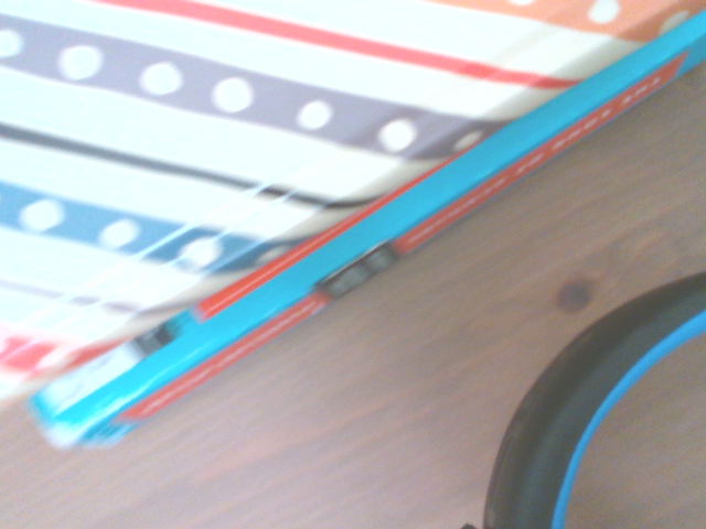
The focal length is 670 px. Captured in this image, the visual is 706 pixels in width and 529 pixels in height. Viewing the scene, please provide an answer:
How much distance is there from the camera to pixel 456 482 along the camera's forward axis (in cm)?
18.0

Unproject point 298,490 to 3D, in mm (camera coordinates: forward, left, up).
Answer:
(184, 15, -64)

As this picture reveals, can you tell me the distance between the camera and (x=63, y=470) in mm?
189

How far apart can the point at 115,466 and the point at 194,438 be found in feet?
0.08

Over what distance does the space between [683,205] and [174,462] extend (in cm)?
15.1

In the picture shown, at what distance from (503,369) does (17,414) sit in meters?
0.14

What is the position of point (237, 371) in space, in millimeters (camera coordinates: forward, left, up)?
(185, 32, -31)

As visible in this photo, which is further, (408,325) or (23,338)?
(408,325)

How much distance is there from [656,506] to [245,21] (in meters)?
0.15

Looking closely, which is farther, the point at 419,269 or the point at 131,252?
the point at 419,269

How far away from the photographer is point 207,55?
112 mm

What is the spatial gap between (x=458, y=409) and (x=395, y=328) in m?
0.03

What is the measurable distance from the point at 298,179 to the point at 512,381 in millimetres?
94

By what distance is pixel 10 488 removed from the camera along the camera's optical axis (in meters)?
0.19

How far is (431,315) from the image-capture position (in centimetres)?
17.9

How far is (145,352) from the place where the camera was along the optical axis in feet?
0.51

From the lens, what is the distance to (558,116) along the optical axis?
0.481ft

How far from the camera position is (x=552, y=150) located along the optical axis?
16.0 cm

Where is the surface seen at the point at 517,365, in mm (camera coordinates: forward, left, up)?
(177, -43, -28)

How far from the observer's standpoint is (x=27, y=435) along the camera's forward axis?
18.9cm
